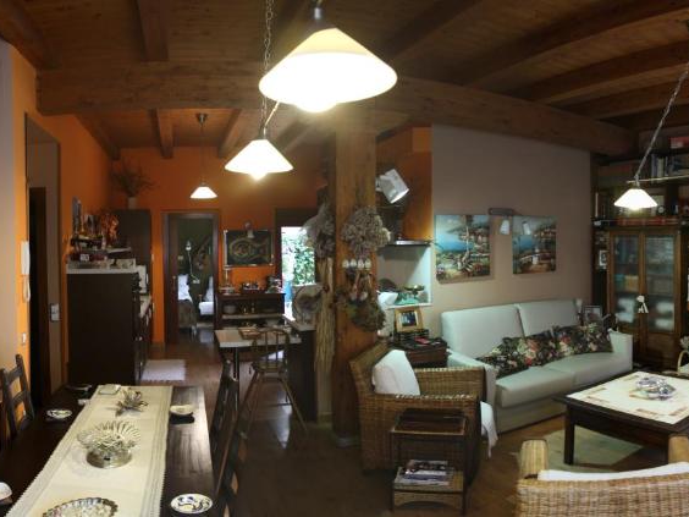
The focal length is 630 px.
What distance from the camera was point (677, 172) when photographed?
6855 mm

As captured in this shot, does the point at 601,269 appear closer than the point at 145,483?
No

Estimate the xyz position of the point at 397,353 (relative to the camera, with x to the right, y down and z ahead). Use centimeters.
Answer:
(39, 70, 463)

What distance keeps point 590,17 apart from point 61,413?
4.01 m

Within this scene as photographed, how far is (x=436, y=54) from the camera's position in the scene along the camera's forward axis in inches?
196

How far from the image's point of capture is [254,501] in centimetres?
394

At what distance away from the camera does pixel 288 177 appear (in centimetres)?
1014

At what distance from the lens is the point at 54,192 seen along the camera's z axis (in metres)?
5.76

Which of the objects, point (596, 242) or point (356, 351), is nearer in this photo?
point (356, 351)

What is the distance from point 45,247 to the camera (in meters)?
5.90

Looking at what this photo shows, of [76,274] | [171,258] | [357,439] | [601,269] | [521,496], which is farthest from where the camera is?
[171,258]

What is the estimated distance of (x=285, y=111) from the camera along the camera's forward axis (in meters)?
5.31

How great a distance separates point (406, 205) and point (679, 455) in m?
3.78

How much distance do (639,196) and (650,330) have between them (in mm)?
2791

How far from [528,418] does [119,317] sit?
3808 mm

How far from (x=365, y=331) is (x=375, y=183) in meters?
1.25

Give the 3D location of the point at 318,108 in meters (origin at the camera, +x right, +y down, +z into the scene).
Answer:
(-0.08, -0.47, 1.96)

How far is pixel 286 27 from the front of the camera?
4.07 meters

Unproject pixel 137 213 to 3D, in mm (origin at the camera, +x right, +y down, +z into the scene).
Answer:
(-2898, -634, 8904)

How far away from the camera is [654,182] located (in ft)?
23.6

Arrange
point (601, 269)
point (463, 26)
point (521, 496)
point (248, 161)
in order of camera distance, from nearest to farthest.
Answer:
1. point (521, 496)
2. point (248, 161)
3. point (463, 26)
4. point (601, 269)

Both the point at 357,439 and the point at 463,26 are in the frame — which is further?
the point at 357,439

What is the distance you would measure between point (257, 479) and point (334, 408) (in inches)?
36.2
